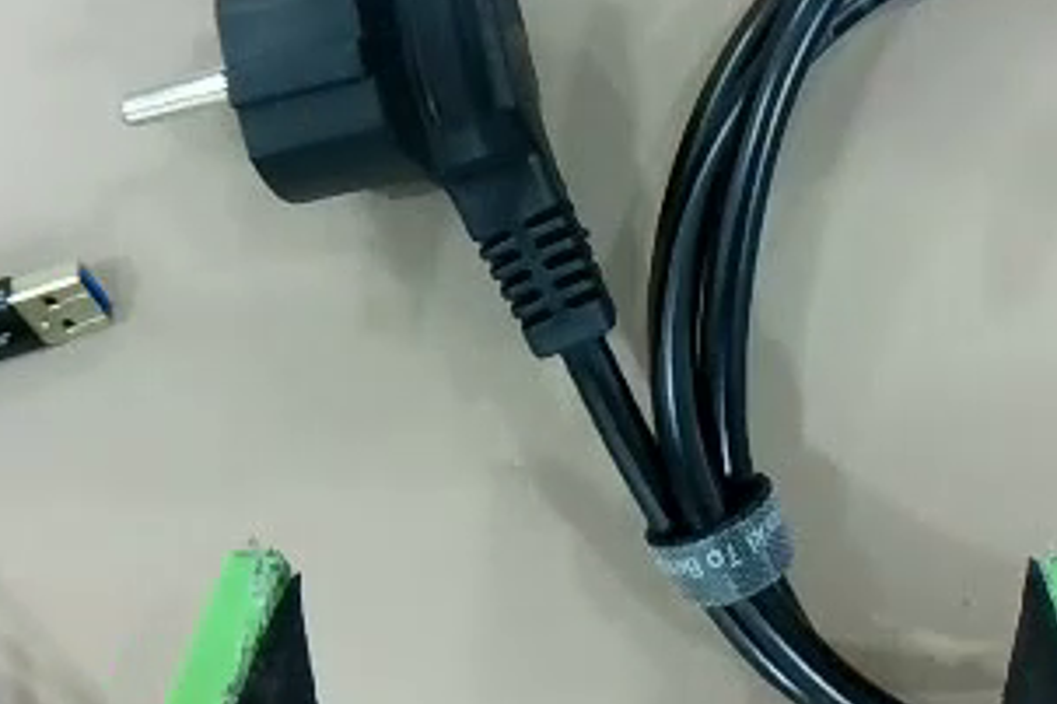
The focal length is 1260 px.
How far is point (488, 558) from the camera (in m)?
0.192
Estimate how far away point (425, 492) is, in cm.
19.0
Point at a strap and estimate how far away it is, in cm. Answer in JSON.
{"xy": [719, 548], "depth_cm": 16.6}
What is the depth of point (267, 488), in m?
0.189
